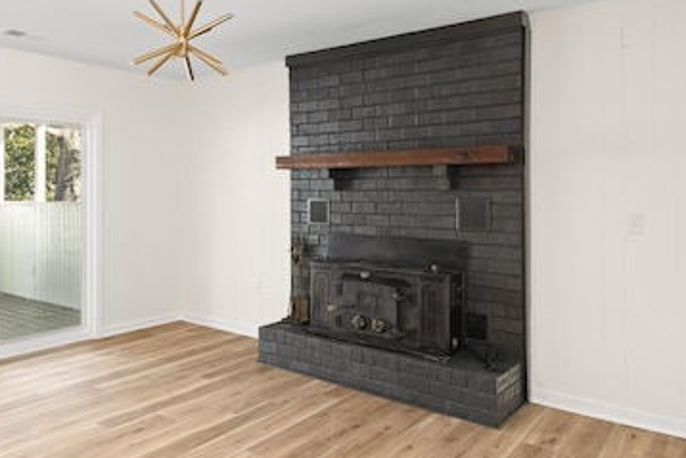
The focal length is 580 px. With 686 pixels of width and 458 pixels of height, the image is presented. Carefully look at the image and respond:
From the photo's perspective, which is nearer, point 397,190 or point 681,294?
point 681,294

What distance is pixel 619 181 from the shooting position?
11.6 ft

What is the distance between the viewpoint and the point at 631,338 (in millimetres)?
3559

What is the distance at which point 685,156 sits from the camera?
3.35 m

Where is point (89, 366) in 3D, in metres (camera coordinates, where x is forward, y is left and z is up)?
(4.19, 1.90, -1.03)

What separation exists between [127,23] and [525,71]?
8.55 ft

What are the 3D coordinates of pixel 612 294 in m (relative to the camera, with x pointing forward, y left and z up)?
(3.61, -1.56, -0.38)

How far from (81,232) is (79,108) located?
1.10 meters

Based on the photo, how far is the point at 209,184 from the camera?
5482 mm

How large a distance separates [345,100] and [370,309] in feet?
5.29

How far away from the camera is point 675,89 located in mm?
3357

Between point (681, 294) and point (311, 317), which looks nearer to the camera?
point (681, 294)

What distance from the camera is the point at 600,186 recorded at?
361 centimetres

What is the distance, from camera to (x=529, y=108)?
3800 millimetres

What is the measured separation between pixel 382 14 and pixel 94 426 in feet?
9.86

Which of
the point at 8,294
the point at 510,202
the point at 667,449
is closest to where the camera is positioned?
the point at 667,449

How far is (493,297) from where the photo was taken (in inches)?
153

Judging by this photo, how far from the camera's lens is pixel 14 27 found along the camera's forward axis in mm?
3701

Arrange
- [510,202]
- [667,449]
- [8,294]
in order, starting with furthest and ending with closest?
[8,294] → [510,202] → [667,449]

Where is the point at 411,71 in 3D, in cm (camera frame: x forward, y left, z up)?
(414, -47, 112)

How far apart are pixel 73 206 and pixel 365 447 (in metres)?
3.36

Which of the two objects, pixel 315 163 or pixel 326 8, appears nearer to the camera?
pixel 326 8

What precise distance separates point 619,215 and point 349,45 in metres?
2.20
